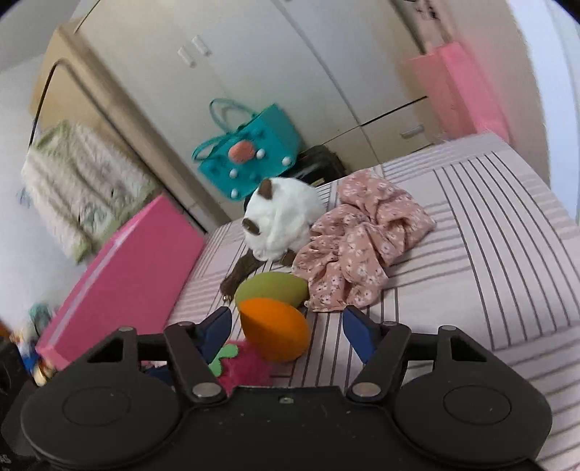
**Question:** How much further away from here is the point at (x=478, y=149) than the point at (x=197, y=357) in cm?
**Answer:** by 14 cm

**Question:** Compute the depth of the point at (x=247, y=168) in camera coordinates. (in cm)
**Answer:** The camera is 87 cm from the point at (x=247, y=168).

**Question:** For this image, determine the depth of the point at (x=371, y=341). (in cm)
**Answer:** Somewhere near 10 cm.

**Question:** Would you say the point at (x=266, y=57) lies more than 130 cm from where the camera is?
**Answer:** no

